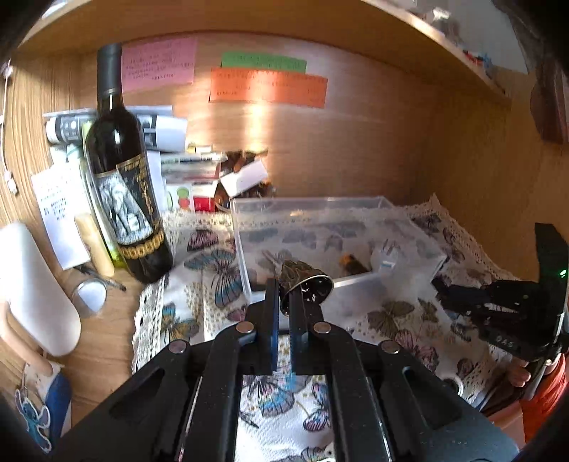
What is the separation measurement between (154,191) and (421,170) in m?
0.599

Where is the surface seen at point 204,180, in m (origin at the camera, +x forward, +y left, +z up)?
(0.278, 0.109, 0.068)

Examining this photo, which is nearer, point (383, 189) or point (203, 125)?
point (203, 125)

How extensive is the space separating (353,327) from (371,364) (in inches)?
7.14

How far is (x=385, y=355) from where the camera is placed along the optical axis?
59mm

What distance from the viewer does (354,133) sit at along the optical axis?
1.331 ft

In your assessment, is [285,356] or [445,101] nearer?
[285,356]

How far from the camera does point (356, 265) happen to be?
0.966 feet

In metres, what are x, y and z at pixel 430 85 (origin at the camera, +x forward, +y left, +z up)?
(0.351, -0.350, 0.350)

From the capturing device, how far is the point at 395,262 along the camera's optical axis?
28.5 cm

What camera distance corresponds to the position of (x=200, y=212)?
295mm

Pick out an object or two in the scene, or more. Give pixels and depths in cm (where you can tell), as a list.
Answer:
- clear plastic box [248,248]
- white cloth [199,269]: 26.3 cm
- orange note [269,87]: 31.6 cm
- wooden back wall [355,149]: 42.9 cm
- worktop [103,330]
- pink note [158,64]: 23.3 cm

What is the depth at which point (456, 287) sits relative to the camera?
0.190 meters

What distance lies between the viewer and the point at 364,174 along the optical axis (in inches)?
18.49

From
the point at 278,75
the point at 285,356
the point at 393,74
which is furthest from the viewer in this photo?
the point at 393,74

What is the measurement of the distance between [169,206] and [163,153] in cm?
7.6

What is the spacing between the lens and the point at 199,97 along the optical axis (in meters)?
0.296

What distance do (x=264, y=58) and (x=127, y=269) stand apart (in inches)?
15.72
